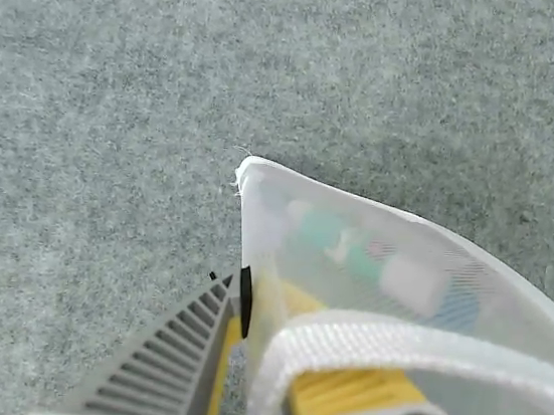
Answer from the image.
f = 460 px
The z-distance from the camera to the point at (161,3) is 27 cm.
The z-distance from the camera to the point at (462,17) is 30 cm.
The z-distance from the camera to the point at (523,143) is 31 cm.
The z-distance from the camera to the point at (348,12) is 29 cm.
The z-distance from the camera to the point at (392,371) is 9 cm.
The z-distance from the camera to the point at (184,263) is 27 cm.
